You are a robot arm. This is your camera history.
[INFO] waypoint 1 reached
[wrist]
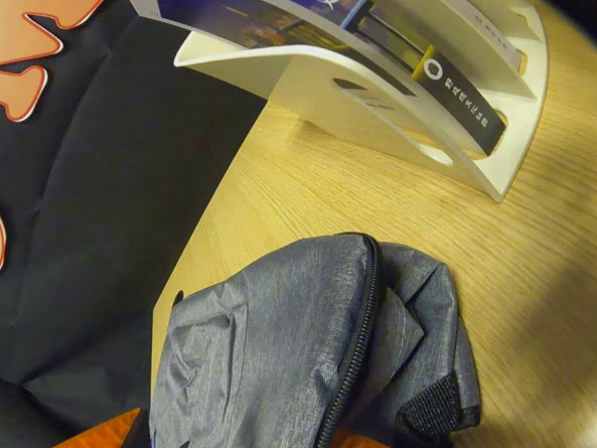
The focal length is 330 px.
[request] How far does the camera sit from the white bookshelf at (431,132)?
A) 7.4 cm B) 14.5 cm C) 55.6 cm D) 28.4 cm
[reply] B) 14.5 cm
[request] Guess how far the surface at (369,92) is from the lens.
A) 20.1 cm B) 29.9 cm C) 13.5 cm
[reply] C) 13.5 cm
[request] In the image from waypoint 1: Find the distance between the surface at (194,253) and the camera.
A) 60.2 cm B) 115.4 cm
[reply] A) 60.2 cm
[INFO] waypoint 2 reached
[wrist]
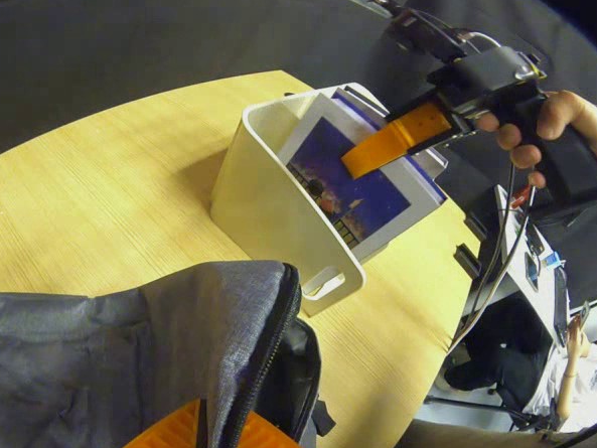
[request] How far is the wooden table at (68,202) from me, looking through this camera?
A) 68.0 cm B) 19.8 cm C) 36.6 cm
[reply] C) 36.6 cm
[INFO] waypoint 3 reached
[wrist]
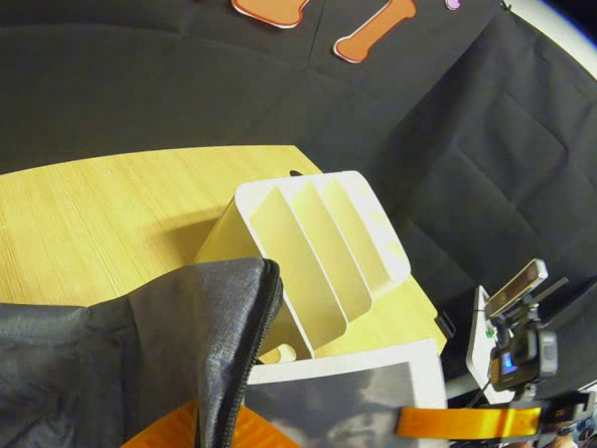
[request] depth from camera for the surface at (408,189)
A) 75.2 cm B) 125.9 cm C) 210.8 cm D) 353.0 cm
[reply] B) 125.9 cm
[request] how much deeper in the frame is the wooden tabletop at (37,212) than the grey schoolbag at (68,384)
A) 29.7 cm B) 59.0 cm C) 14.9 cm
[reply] C) 14.9 cm
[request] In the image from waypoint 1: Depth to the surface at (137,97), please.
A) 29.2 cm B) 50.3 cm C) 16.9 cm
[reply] B) 50.3 cm
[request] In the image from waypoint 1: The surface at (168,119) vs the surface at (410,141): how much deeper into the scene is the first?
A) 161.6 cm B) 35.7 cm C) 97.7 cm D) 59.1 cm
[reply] B) 35.7 cm
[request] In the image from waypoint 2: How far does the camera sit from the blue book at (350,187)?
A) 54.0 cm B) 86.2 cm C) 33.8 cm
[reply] C) 33.8 cm
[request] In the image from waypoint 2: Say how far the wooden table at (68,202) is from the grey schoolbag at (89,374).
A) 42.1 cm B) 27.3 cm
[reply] B) 27.3 cm
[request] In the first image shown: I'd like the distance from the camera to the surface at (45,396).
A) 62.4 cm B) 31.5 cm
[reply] A) 62.4 cm
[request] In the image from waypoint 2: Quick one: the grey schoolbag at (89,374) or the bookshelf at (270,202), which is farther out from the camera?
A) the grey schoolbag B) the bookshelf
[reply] B) the bookshelf
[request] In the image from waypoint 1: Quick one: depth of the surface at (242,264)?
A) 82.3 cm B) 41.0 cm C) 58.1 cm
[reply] B) 41.0 cm
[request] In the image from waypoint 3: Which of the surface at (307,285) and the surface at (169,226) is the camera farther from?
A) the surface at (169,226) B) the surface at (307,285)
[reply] A) the surface at (169,226)
